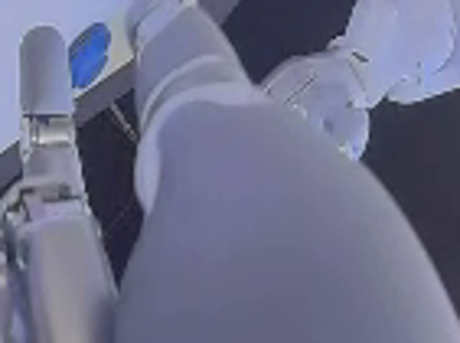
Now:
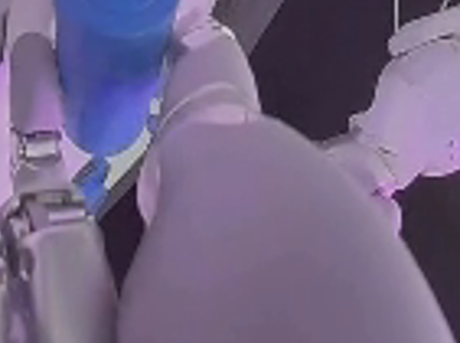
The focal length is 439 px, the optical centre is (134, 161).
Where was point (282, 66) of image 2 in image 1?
[266, 16]
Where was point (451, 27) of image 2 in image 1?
out of view
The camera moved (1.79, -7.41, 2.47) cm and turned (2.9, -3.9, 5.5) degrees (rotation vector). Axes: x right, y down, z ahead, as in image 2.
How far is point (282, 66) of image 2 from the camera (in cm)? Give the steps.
In image 1: (266, 16)
Lens distortion: too large to triangulate
Depth ≈ 83.4 cm
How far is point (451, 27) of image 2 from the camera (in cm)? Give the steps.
In image 1: out of view, so can't triangulate
Depth ≈ 32.1 cm
